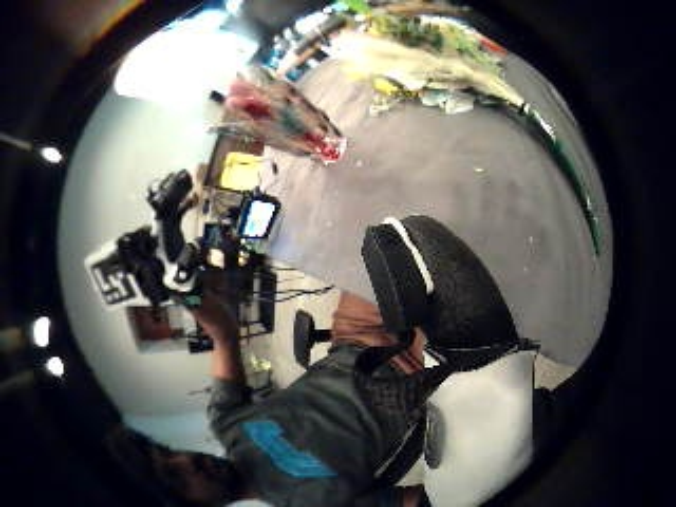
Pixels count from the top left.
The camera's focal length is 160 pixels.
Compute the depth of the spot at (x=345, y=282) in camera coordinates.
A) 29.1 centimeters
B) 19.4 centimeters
A) 29.1 centimeters
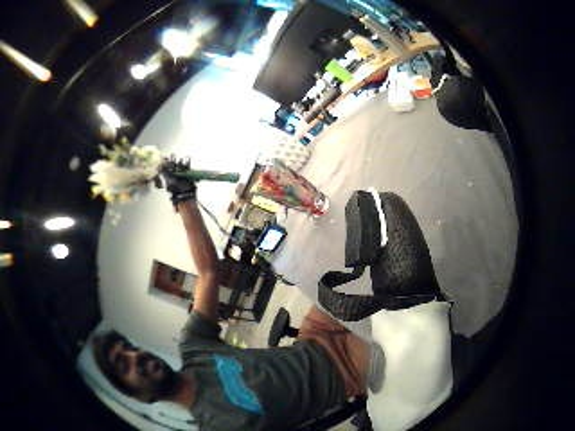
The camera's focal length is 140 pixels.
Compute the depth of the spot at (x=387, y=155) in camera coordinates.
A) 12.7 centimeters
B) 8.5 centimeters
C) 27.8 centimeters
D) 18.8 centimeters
C) 27.8 centimeters
